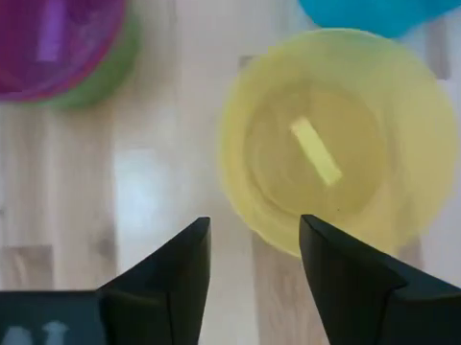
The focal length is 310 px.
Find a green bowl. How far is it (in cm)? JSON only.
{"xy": [109, 69], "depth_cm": 19.0}
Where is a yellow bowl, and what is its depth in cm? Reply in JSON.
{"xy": [337, 154], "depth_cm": 19.8}
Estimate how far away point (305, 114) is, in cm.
20.0
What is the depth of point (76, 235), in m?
0.202
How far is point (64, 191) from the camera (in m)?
0.205
